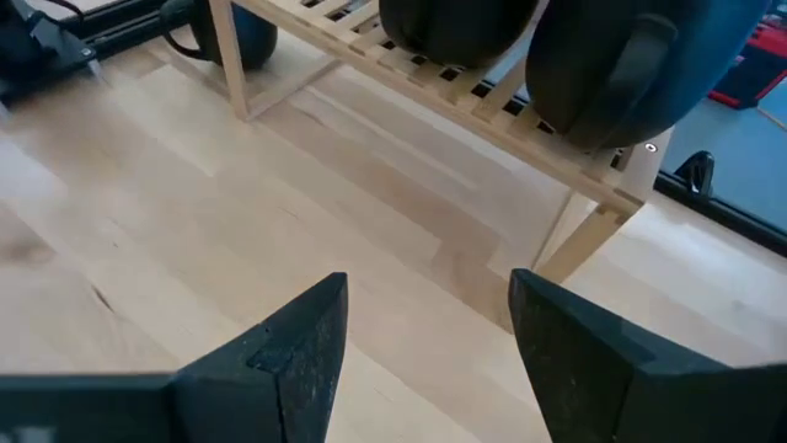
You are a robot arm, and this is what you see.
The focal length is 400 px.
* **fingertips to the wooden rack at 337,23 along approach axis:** 247 mm
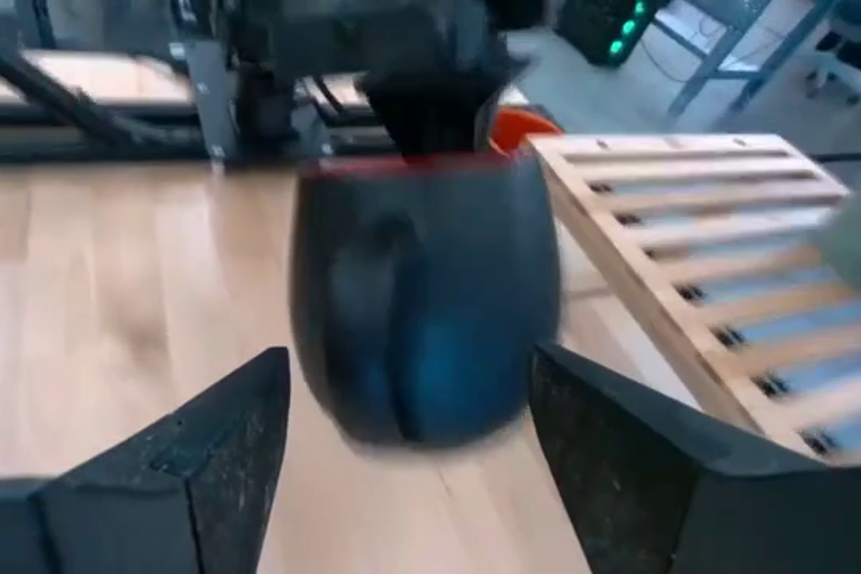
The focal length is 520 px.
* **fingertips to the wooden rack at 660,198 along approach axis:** 218 mm
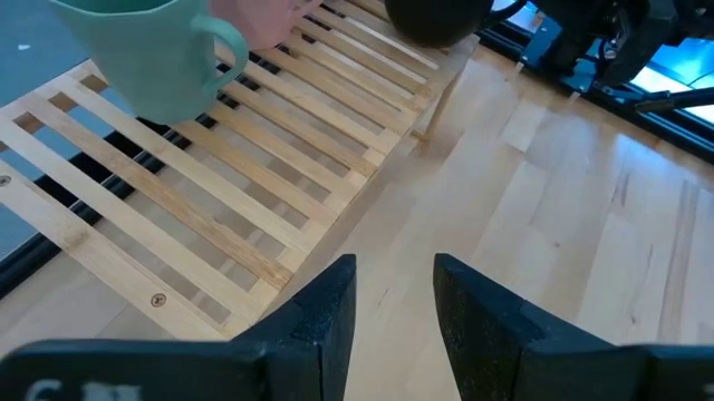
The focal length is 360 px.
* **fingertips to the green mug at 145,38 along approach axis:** 130 mm
